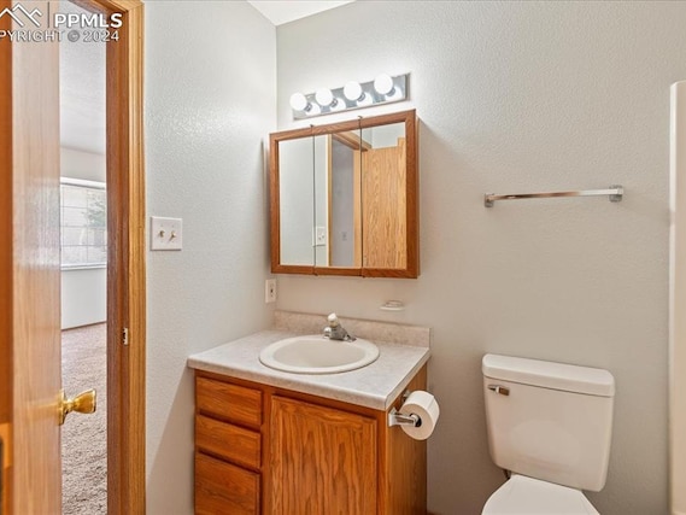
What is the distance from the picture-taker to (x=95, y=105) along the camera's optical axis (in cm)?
321

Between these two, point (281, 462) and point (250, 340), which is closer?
point (281, 462)

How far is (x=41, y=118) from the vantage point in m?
0.43

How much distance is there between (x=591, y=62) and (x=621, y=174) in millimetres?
440

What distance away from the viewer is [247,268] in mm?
1781

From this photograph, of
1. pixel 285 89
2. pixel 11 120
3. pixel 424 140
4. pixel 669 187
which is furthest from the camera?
pixel 285 89

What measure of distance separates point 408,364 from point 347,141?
3.40 ft

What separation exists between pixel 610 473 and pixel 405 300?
3.26ft

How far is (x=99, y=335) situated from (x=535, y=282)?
5072mm

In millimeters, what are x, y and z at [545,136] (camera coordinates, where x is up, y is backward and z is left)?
(473, -1357, -796)

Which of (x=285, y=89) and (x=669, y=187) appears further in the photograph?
(x=285, y=89)

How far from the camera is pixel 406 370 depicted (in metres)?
1.30

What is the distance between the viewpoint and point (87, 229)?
4.78 meters

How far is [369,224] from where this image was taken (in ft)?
5.40

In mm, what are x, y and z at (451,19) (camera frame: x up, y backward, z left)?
(1034, -1522, -474)

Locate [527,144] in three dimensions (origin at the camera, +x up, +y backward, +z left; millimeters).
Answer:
(454, -1387, -740)

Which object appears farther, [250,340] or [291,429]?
[250,340]

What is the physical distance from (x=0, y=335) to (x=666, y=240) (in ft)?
5.50

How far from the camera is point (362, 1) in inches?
67.6

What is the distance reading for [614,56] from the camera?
1260 mm

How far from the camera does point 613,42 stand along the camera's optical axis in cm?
126

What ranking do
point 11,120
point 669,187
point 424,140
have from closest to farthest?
point 11,120, point 669,187, point 424,140

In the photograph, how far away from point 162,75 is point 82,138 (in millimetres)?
3790
